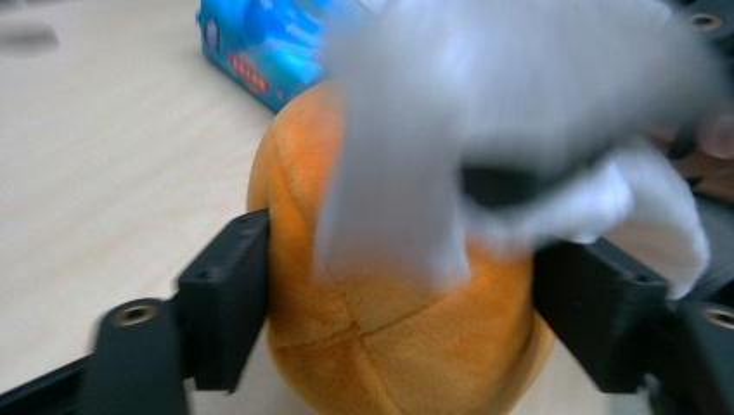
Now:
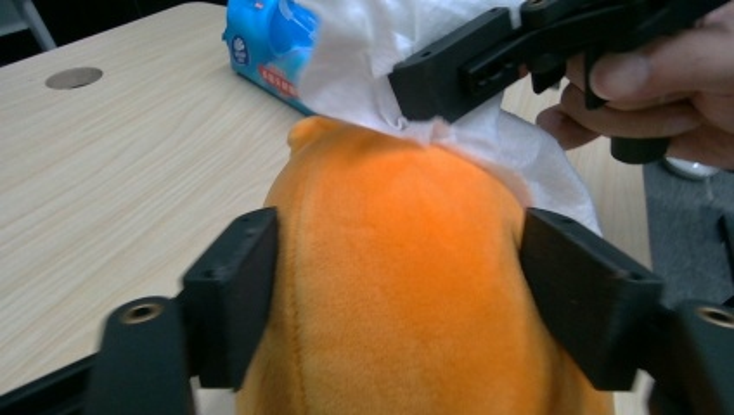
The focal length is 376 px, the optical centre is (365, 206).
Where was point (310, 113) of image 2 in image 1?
[279, 110]
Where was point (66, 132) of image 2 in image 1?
[0, 99]
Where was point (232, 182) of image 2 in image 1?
[184, 176]
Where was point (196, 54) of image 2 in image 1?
[166, 33]
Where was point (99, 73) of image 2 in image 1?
[52, 39]
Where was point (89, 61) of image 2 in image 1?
[42, 24]
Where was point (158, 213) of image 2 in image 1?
[94, 203]
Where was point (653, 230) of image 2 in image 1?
hidden
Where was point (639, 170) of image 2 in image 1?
hidden
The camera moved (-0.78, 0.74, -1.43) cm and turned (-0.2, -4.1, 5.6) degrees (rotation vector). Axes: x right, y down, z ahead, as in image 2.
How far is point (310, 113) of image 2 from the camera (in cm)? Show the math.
Same point in image 1: (279, 110)
Lens distortion: small
Corrected for the turn = (279, 110) rotated by (0.2, 4.1, -5.6) degrees = (298, 117)
Parallax in x = 298 - 310 = -12 px
Pixels from centre = 298 - 365 = -67 px
Depth = (focal length × move right - pixels from centre × move ahead) / parallax = (376 × (-0.78) - (-67) × (-1.43)) / (-12) = (-293.28 - 95.81) / (-12) = -389.09 / (-12) = 32.4 cm
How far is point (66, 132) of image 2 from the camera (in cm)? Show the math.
Same point in image 1: (0, 99)
Lens distortion: small
Corrected for the turn = (0, 99) rotated by (0.2, 4.1, -5.6) degrees = (41, 137)
Parallax in x = 41 - 66 = -25 px
Pixels from centre = 41 - 365 = -324 px
Depth = (focal length × move right - pixels from centre × move ahead) / parallax = (376 × (-0.78) - (-324) × (-1.43)) / (-25) = (-293.28 - 463.32) / (-25) = -756.6 / (-25) = 30.3 cm
